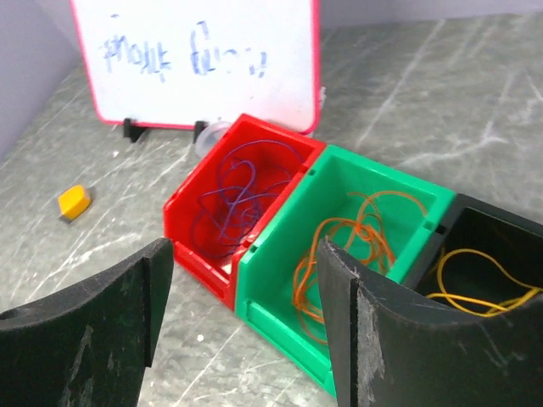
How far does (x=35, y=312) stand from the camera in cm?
7.3

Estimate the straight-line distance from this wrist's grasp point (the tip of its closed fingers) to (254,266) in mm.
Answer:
178

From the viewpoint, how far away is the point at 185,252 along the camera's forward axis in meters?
0.392

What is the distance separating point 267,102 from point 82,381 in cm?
39.8

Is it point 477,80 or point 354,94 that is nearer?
point 477,80

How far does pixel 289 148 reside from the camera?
387mm

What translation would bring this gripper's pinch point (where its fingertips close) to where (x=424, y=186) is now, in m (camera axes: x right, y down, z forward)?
(0.133, -0.032, 0.148)

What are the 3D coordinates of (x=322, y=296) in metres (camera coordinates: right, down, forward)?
(0.018, 0.033, 0.133)

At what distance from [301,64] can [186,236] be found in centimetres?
23.0

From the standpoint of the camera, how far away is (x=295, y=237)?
0.353m

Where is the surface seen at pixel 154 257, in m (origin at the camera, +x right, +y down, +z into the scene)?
(-0.039, 0.018, 0.121)

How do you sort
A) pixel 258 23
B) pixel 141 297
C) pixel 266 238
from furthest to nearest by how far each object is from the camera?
1. pixel 258 23
2. pixel 266 238
3. pixel 141 297

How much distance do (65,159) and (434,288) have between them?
62.9 cm

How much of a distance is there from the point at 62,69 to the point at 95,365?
963 millimetres

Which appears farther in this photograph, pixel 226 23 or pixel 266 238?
pixel 226 23

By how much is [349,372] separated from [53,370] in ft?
0.231

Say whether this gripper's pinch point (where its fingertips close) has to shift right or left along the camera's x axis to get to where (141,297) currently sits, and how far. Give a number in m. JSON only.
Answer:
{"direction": "left", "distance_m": 0.027}

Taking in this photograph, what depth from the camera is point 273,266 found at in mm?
347

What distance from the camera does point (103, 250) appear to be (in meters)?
0.500

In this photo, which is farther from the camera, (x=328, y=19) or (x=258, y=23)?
(x=328, y=19)

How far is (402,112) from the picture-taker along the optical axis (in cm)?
44.0

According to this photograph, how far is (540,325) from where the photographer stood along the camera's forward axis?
37 mm

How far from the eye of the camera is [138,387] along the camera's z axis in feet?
0.351

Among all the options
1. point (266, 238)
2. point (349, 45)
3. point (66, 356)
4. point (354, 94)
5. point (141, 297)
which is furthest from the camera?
point (349, 45)

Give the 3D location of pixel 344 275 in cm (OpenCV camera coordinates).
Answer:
(2.0, 2.0, 10.2)

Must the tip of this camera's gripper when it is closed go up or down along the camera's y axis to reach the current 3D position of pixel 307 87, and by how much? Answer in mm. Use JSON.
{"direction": "up", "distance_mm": 144}
